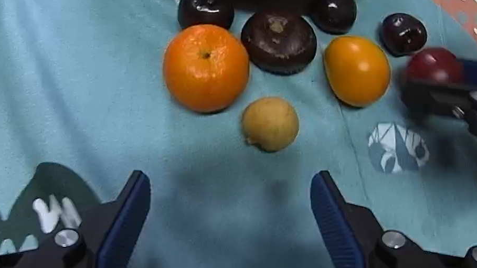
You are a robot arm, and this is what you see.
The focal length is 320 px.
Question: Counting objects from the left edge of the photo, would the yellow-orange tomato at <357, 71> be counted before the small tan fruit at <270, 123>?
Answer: no

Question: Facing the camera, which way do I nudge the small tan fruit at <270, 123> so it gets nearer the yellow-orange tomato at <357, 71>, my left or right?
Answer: left

